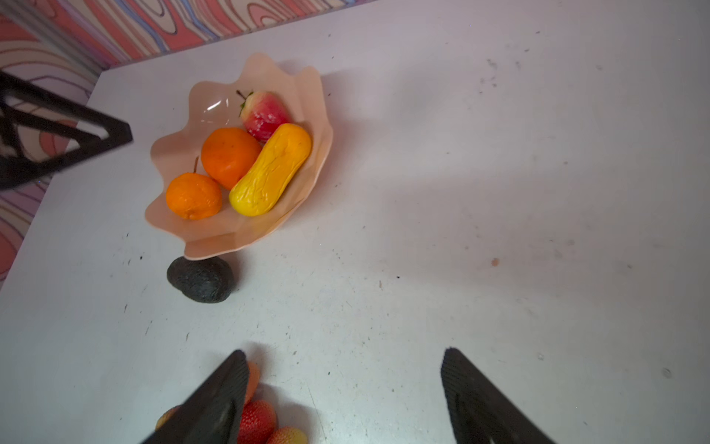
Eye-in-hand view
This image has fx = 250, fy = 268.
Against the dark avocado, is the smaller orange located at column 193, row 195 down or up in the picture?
Up.
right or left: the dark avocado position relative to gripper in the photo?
Left.
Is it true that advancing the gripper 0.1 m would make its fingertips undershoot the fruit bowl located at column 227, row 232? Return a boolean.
True
